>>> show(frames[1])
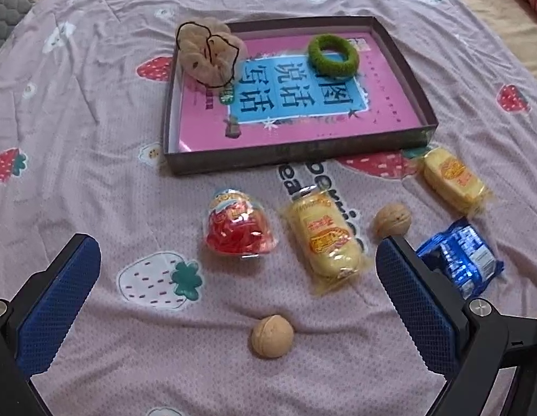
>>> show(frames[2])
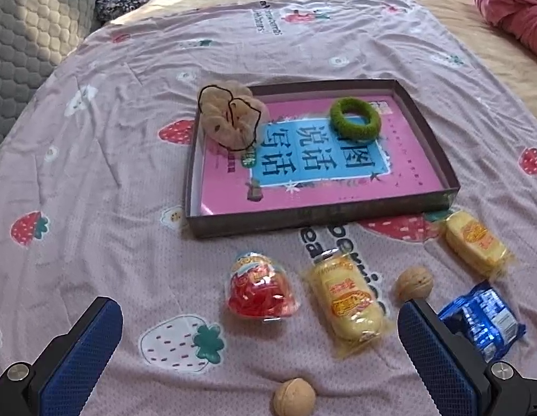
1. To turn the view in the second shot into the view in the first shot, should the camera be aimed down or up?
down
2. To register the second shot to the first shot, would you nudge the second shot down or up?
up
